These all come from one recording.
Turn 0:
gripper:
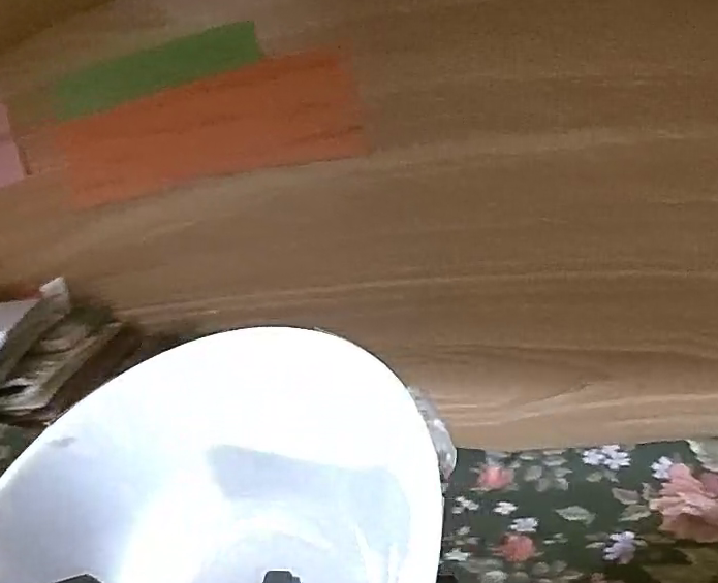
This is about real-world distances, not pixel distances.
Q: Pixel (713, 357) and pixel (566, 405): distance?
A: About 9.7 cm.
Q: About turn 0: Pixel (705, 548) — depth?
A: About 28.7 cm.
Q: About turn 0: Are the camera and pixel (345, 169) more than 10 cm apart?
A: Yes.
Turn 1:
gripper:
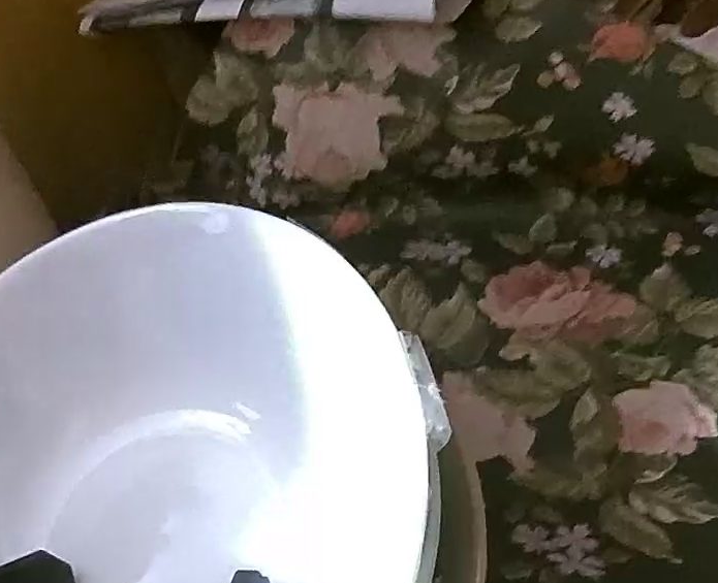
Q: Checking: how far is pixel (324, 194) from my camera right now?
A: About 29.6 cm.
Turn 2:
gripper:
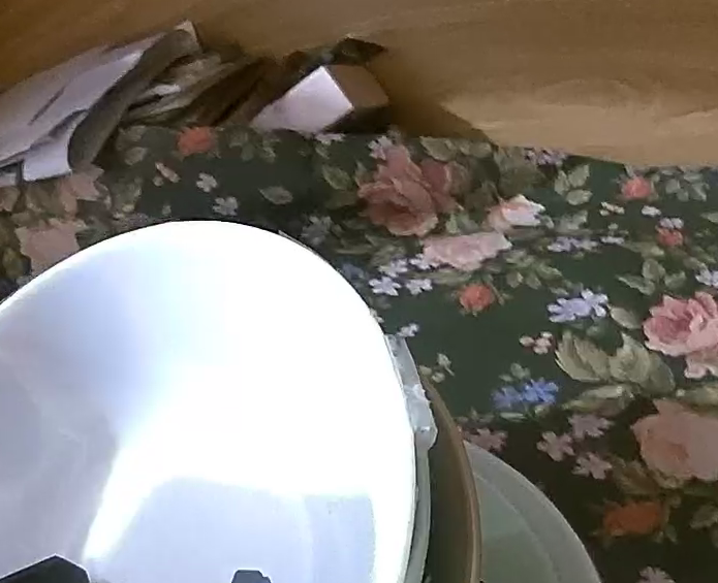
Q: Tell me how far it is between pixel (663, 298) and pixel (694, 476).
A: About 10.9 cm.
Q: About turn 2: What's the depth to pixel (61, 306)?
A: About 15.5 cm.
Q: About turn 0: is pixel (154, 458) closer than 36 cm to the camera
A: Yes.
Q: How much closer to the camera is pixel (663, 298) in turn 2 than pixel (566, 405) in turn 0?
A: 9.6 cm.
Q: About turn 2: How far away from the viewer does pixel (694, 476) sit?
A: About 19.1 cm.
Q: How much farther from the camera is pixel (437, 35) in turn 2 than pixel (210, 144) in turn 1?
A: 9.1 cm.
